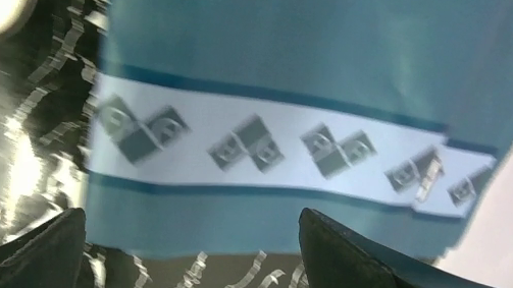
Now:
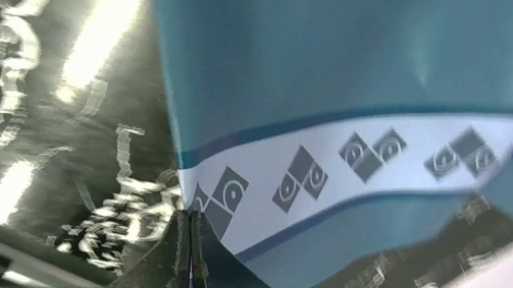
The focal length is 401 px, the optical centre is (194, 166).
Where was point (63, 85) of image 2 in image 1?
out of view
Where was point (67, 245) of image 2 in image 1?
out of view
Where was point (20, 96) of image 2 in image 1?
out of view
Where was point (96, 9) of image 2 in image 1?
out of view
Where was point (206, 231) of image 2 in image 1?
on the gripper
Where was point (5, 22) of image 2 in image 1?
out of view
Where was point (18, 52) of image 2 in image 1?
out of view
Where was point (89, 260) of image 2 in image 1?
out of view
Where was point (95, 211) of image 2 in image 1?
out of view
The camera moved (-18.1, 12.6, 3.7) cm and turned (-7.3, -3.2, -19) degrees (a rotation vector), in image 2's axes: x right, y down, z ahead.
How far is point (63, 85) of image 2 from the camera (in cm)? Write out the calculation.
In image 1: out of view, so can't triangulate
Estimated depth ≈ 22.9 cm
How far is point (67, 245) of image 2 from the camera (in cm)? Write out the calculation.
In image 1: out of view, so can't triangulate
Estimated depth ≈ 30.3 cm
